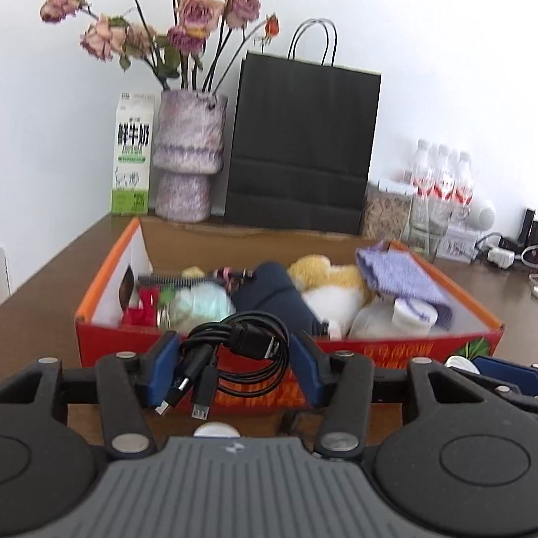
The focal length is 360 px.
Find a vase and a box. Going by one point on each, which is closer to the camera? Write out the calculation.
Vase: pixel (192, 119), depth ~ 58.5 cm
Box: pixel (149, 242), depth ~ 41.2 cm
Compare the depths: 41.2 < 58.5
Answer: box
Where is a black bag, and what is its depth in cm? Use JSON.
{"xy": [304, 128], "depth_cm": 60.3}
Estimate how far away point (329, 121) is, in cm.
59.5
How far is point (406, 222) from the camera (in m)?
0.653
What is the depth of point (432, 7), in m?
0.588
